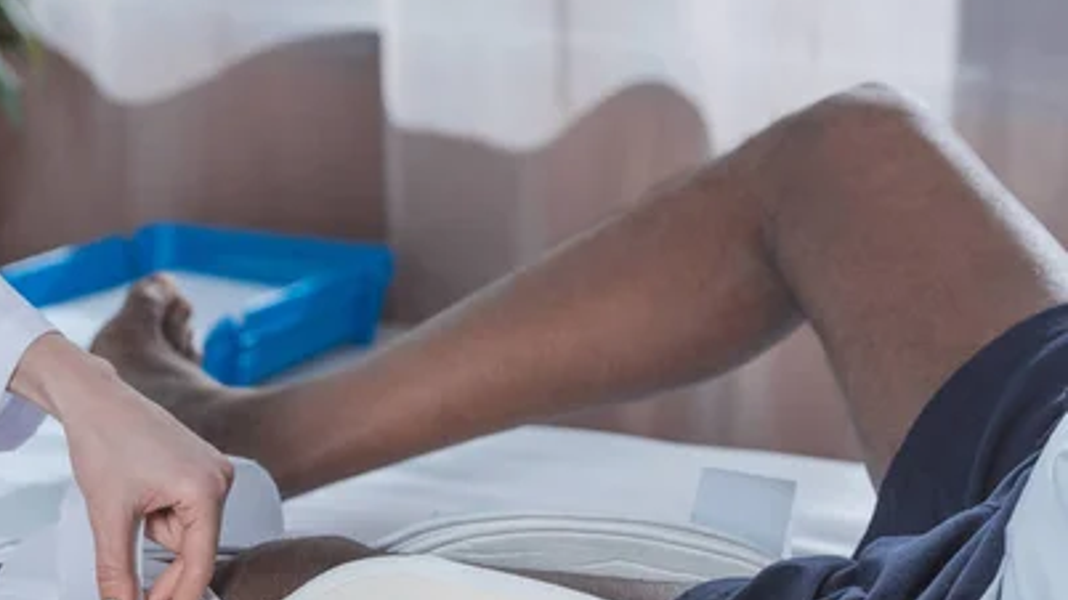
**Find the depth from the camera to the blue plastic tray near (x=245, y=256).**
Approximately 2.935 m

